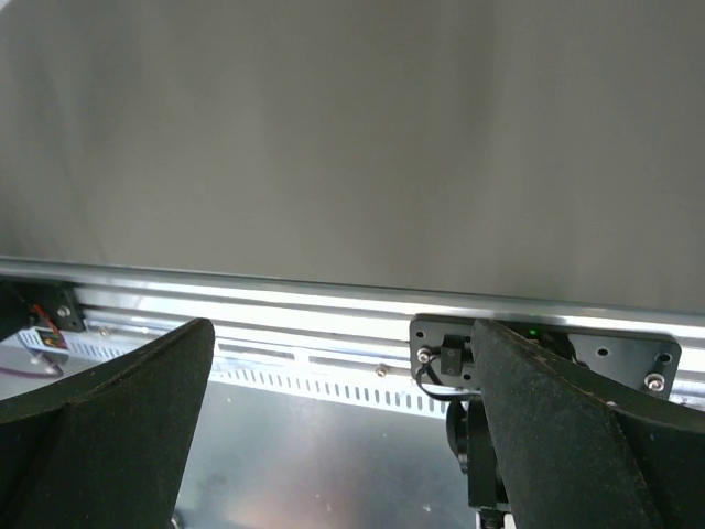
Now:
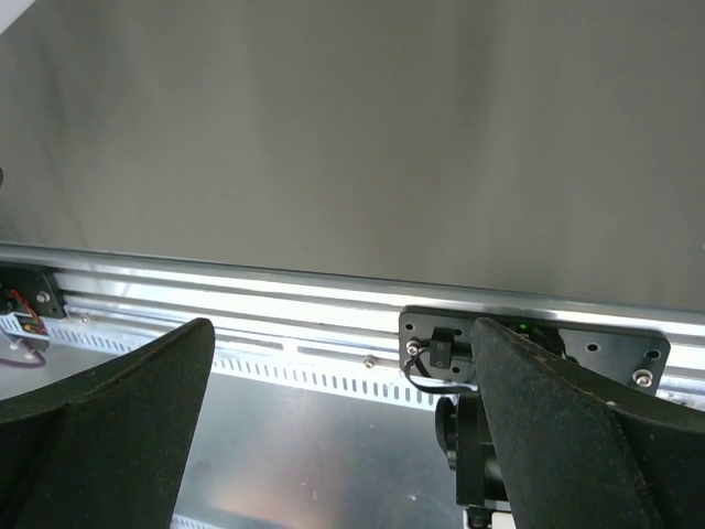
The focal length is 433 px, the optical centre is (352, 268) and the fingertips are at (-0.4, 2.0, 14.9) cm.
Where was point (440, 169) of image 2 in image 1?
[445, 177]
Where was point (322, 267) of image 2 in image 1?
[331, 277]
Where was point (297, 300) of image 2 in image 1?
[308, 310]
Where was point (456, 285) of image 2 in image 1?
[465, 293]
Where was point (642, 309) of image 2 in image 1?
[651, 313]
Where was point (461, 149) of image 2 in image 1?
[464, 157]
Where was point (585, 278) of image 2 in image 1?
[593, 283]
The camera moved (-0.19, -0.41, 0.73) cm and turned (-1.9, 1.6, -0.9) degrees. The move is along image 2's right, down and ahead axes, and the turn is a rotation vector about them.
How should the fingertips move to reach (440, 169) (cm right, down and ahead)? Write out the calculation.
Same point in image 1: (445, 177)
Lens distortion: small
With the camera's turn undone = (445, 177) rotated by (1.9, -1.6, 0.9) degrees = (435, 164)
Disparity in x = 435 - 440 = -5 px, too small to triangulate
Estimated depth ≈ 30.4 cm
Right of the camera = (x - centre x) × depth / focal length = (440 - 352) × 30.4 / 433 = 6.2 cm
Down from the camera = (y - centre y) × depth / focal length = (169 - 268) × 30.4 / 433 = -7.0 cm
From the fingertips = (right, down, depth) - fingertips = (6.2, -7.0, 30.4) - (-0.4, 2.0, 14.9) = (6.6, -9.0, 15.5) cm
Would closing now pinch that exact spot? no
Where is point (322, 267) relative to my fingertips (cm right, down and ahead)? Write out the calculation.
Same point in image 1: (331, 277)
Lens distortion: small
With the camera's turn undone = (331, 277) rotated by (1.9, -1.6, 0.9) degrees = (319, 262)
Disparity in y = 262 - 267 = -5 px, too small to triangulate
Estimated depth ≈ 37.6 cm
Right of the camera = (x - centre x) × depth / focal length = (322 - 352) × 37.6 / 433 = -2.6 cm
Down from the camera = (y - centre y) × depth / focal length = (267 - 268) × 37.6 / 433 = -0.1 cm
From the fingertips = (right, down, depth) - fingertips = (-2.6, -0.1, 37.6) - (-0.4, 2.0, 14.9) = (-2.2, -2.1, 22.7) cm
Would closing now pinch that exact spot? no
